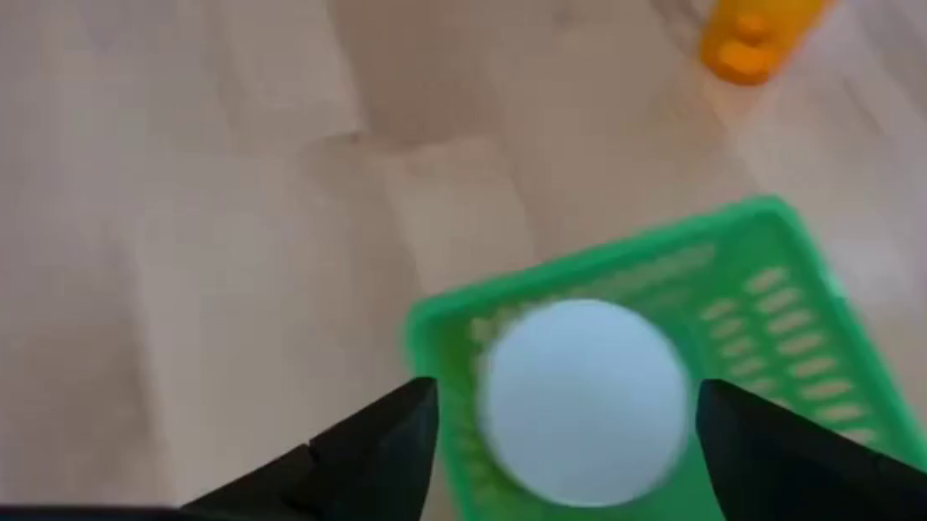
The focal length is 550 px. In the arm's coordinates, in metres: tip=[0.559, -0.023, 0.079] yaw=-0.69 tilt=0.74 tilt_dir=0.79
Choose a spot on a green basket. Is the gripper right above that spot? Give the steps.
Green basket: at (721, 276)
Where the gripper would land: (547, 412)
Gap right in the image ≈ 0.065 m
Gap up in the image ≈ 0.053 m
Image right, in the arm's axes = (cos(yaw), sin(yaw)) = (cos(-0.69), sin(-0.69)) = (0.771, -0.637)
Image up, in the arm's axes = (-sin(yaw), cos(yaw)) = (0.637, 0.771)
Move = gap right × image right + gap up × image up = 0.065 × (0.771, -0.637) + 0.053 × (0.637, 0.771) = (0.084, -0.001) m
New position = tip + move = (0.559, -0.023) + (0.084, -0.001) = (0.643, -0.024) m
Distance to move = √(0.084² + (-0.001)²) = 0.084 m
Lined up (within 0.02 m)? 0.084 ≥ 0.02, so no
